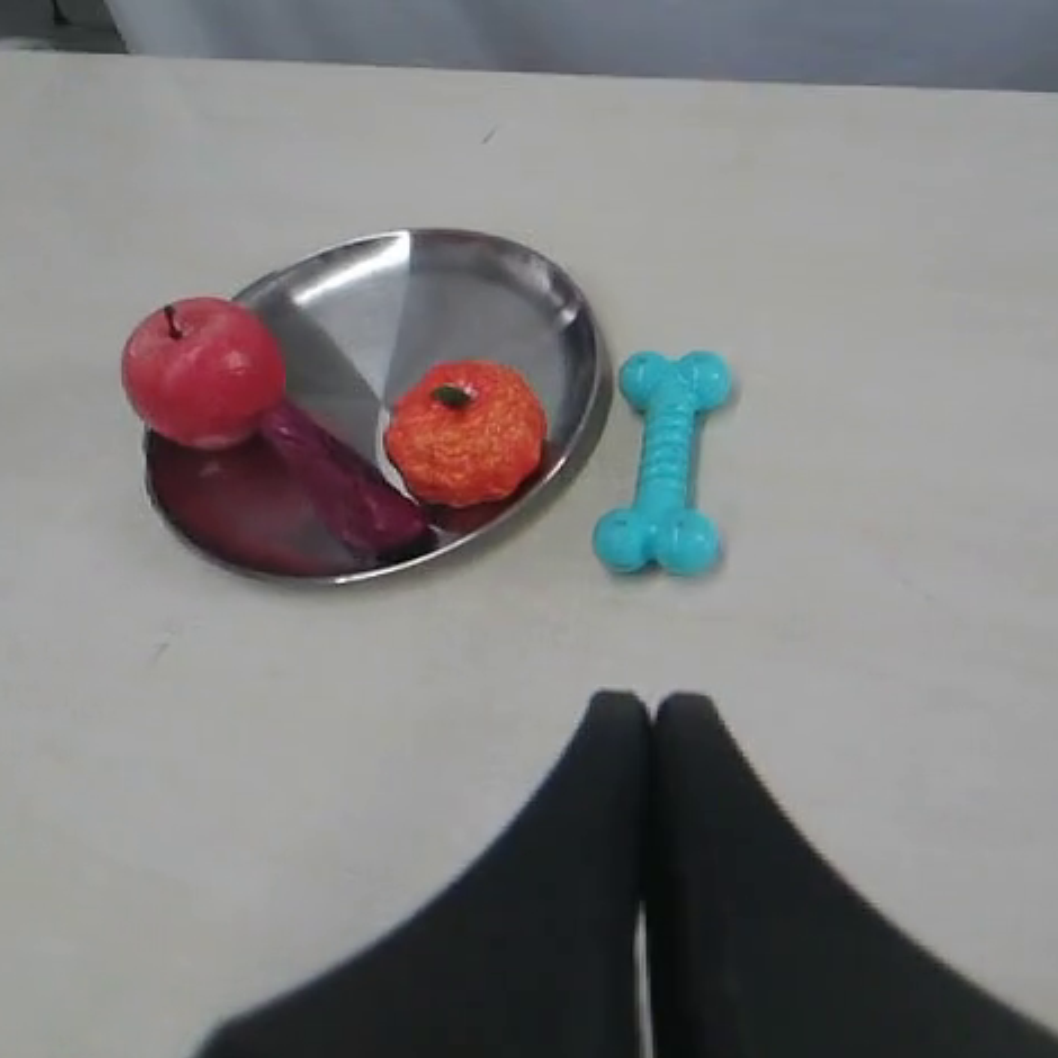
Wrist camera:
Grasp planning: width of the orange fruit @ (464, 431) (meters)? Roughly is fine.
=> 0.08 meters
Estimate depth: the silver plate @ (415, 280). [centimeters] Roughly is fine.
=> 69 centimeters
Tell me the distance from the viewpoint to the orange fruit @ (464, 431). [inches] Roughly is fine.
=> 21 inches
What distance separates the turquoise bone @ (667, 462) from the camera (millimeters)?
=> 545 millimeters
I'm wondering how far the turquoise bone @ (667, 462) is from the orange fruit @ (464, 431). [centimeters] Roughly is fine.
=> 10 centimeters
